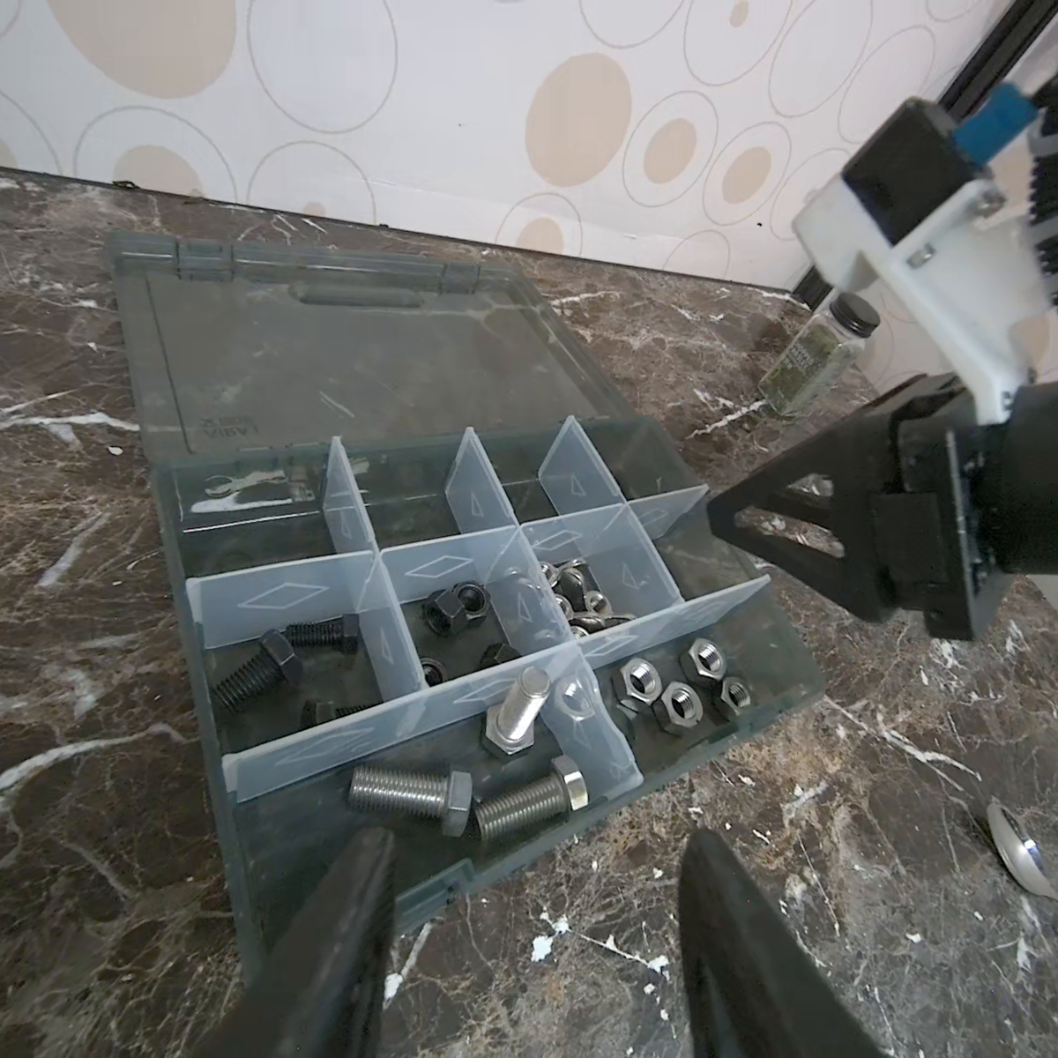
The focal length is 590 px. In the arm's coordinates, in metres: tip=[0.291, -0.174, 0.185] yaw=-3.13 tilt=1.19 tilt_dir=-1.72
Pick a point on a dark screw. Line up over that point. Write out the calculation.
Dark screw: pixel (332, 633)
Spot straight below the gripper: (351, 979)
Error right in the image: about -0.034 m
Error up in the image: about 0.121 m
Image right, in the arm's axes = (cos(yaw), sin(yaw)) = (cos(-3.13), sin(-3.13)) = (-1.000, -0.012)
Image up, in the arm's axes = (-sin(yaw), cos(yaw)) = (0.012, -1.000)
Move = error right * image right + error up * image up = -0.034 * (-1.000, -0.012) + 0.121 * (0.012, -1.000) = (0.035, -0.121) m
New position = tip + move = (0.291, -0.174) + (0.035, -0.121) = (0.326, -0.295) m
Distance to move = sqrt(0.035^2 + (-0.121)^2) = 0.126 m
Lined up to begin with (within 0.02 m)? 0.126 >= 0.02, so no
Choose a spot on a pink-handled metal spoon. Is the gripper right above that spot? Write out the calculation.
Pink-handled metal spoon: pixel (1020, 853)
Spot straight below the gripper: (351, 979)
Error right in the image: about 0.388 m
Error up in the image: about 0.066 m
Image right, in the arm's axes = (cos(yaw), sin(yaw)) = (cos(-3.13), sin(-3.13)) = (-1.000, -0.012)
Image up, in the arm's axes = (-sin(yaw), cos(yaw)) = (0.012, -1.000)
Move = error right * image right + error up * image up = 0.388 * (-1.000, -0.012) + 0.066 * (0.012, -1.000) = (-0.387, -0.071) m
New position = tip + move = (0.291, -0.174) + (-0.387, -0.071) = (-0.096, -0.245) m
Distance to move = sqrt((-0.387)^2 + (-0.071)^2) = 0.393 m
Lined up (within 0.02 m)? 0.393 >= 0.02, so no
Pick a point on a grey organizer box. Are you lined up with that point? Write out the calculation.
Grey organizer box: pixel (303, 358)
Spot straight below the gripper: (351, 979)
Error right in the image: about -0.088 m
Error up in the image: about 0.305 m
Image right, in the arm's axes = (cos(yaw), sin(yaw)) = (cos(-3.13), sin(-3.13)) = (-1.000, -0.012)
Image up, in the arm's axes = (-sin(yaw), cos(yaw)) = (0.012, -1.000)
Move = error right * image right + error up * image up = -0.088 * (-1.000, -0.012) + 0.305 * (0.012, -1.000) = (0.092, -0.304) m
New position = tip + move = (0.291, -0.174) + (0.092, -0.304) = (0.383, -0.478) m
Distance to move = sqrt(0.092^2 + (-0.304)^2) = 0.318 m
Lined up (within 0.02 m)? 0.318 >= 0.02, so no
